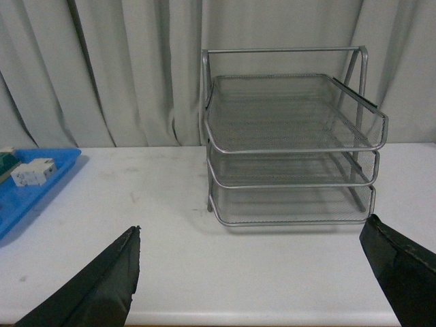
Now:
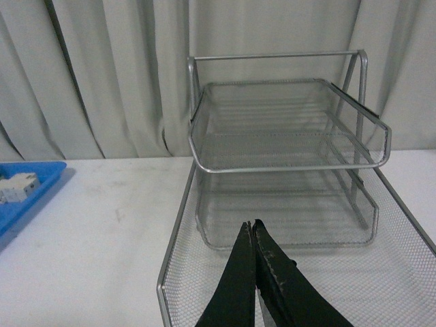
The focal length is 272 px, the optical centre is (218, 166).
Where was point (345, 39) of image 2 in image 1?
[347, 36]
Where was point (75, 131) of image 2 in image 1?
[89, 119]
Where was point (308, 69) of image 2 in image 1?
[311, 64]
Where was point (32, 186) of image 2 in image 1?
[50, 170]
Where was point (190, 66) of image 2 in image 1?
[204, 58]
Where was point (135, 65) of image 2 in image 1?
[150, 57]
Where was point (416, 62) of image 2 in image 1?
[412, 59]
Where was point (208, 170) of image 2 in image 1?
[223, 151]
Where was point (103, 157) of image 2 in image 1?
[115, 146]
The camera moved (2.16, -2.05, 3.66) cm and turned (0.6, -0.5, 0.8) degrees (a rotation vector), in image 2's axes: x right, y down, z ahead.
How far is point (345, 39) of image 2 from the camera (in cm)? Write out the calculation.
In image 1: (347, 36)
Lens distortion: small
Without the rotation = (347, 36) rotated by (-0.6, 0.5, -0.8) degrees = (347, 37)
Disparity in x = 347 - 345 = 2 px, too small to triangulate
Estimated depth ≈ 52.0 cm
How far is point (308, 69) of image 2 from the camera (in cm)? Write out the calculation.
In image 1: (311, 64)
Lens distortion: small
Without the rotation = (311, 64) rotated by (-0.6, 0.5, -0.8) degrees = (312, 66)
Disparity in x = 312 - 308 = 4 px, too small to triangulate
Estimated depth ≈ 55.5 cm
